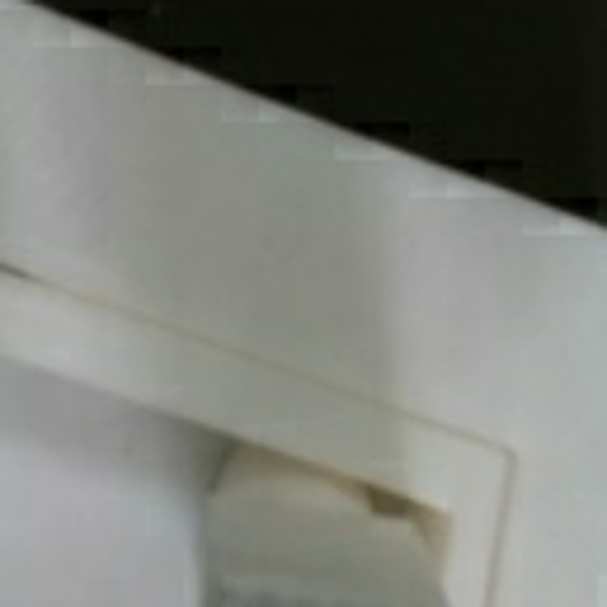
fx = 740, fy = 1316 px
### Tell me the distance from the camera to the point at (11, 336). Tell me briefly.
Depth: 0.103 m.

### Give me the direct distance from the point at (468, 251) to the point at (482, 247). Tell me briefly.
Close to 0.002 m.

### Where along the depth axis is the point at (482, 247), counting from the camera? Tell me briefly.
About 0.109 m.

### Please give distance of the point at (157, 30) from the point at (454, 585). Answer in a sentence.
It comes to 0.071 m.

### For this image, determine the depth of the point at (454, 585). Tell me briefly.
0.113 m or so.

### What's the 3D distance the point at (487, 543) to the point at (11, 336)? Answer in a sentence.
That's roughly 0.072 m.

